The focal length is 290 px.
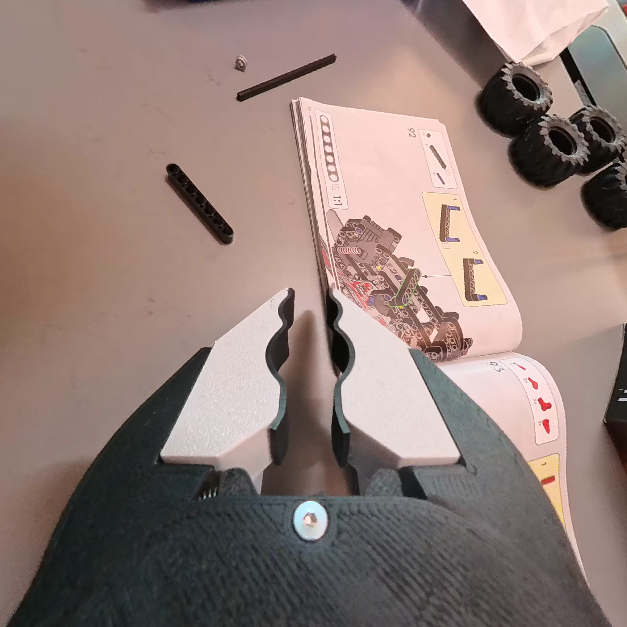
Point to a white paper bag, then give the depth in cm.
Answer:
[527,11], 26.2 cm

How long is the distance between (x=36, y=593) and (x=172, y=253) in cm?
14.5

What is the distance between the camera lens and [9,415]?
124 mm

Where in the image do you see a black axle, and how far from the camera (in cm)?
[286, 76], 21.4 cm

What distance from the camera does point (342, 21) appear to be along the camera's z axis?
0.829ft

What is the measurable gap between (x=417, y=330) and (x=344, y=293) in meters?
0.049

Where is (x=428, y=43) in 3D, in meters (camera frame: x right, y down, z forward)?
(0.107, -0.250, 0.276)

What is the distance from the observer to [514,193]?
24.8 centimetres

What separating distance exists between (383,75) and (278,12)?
9.7cm

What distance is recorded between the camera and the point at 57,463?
0.123 m

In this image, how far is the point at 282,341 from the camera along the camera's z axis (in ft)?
0.347

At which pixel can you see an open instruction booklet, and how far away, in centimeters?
(395, 214), 20.6 centimeters

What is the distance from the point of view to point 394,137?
22.8 centimetres

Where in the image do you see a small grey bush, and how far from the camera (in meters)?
(240, 62), 0.206 meters

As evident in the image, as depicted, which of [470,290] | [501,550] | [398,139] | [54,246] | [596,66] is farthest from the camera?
[596,66]

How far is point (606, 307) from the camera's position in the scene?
237 millimetres

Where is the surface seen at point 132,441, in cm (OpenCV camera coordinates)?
(-4.1, 2.9, 6.5)

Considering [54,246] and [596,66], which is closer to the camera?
[54,246]

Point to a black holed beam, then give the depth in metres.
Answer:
(200, 203), 0.171 metres

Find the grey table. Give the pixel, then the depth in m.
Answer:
[75, 270], 0.146 m

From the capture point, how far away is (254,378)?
0.269 feet

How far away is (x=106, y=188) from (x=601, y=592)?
1.196 ft
